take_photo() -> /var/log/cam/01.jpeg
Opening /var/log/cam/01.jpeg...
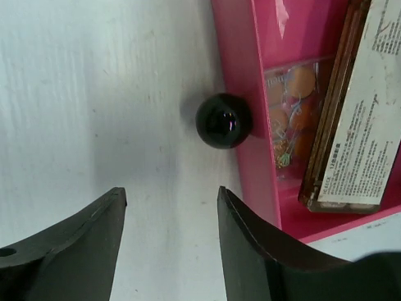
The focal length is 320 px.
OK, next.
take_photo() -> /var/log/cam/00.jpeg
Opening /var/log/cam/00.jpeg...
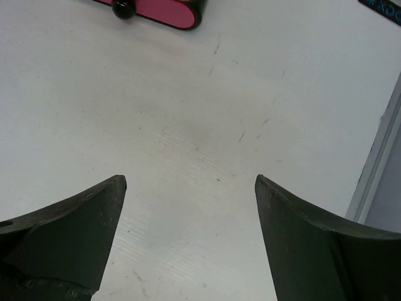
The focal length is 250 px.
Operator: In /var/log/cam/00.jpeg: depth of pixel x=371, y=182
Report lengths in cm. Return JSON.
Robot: {"answer_cm": 37.8}
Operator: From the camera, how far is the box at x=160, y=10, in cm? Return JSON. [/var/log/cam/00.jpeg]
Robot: {"answer_cm": 31.2}
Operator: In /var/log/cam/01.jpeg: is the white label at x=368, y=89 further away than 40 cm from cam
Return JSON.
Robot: {"answer": false}
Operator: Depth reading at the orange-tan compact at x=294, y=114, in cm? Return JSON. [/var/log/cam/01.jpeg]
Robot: {"answer_cm": 20.2}
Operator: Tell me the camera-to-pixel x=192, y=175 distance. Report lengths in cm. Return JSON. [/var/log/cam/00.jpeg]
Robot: {"answer_cm": 33.4}
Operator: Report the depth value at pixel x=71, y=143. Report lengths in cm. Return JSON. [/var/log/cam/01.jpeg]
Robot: {"answer_cm": 17.4}
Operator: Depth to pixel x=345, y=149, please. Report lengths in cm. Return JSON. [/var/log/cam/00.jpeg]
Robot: {"answer_cm": 36.5}
